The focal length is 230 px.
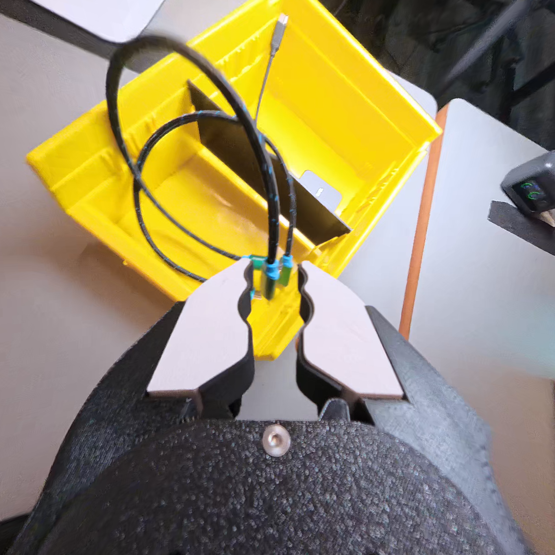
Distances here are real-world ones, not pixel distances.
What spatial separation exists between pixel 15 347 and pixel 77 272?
0.271ft

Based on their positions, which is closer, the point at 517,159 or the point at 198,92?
the point at 198,92

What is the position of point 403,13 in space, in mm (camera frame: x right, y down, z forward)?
(775, -1622, 1430)

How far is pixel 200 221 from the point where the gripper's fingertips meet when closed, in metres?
0.162

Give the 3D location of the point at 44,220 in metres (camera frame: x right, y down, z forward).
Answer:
(-0.234, -0.058, 0.234)

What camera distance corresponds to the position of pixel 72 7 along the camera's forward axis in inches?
10.47

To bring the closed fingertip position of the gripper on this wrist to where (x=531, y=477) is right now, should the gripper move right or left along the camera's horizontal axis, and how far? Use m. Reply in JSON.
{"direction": "right", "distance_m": 0.344}

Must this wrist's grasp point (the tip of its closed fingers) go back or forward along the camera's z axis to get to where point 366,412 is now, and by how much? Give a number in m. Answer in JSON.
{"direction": "back", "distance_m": 0.084}

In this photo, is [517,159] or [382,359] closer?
[382,359]

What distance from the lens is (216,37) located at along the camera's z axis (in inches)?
7.83

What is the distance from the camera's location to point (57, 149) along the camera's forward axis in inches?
6.15

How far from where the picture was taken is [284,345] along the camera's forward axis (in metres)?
0.174

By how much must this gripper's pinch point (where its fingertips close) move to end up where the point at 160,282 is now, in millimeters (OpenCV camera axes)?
(-100, 13, 57)

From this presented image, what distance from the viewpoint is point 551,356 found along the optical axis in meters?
0.356

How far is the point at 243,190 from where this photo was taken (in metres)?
0.285

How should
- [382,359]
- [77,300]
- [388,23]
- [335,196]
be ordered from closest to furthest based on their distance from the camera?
[382,359]
[77,300]
[335,196]
[388,23]

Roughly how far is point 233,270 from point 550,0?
80.89 inches

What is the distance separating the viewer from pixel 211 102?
20.5 cm

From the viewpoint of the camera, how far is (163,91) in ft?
0.629

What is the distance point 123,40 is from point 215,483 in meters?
0.429

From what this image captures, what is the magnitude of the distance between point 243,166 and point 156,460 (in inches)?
10.19

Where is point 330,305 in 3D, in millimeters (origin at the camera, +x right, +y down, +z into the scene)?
(22, 11, 94)

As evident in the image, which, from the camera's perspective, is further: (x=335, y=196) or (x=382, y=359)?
(x=335, y=196)

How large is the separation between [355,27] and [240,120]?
6.114 ft

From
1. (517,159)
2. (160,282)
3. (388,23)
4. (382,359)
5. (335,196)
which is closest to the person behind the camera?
(382,359)

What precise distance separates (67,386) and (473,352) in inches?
18.85

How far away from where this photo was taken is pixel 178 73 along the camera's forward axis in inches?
7.52
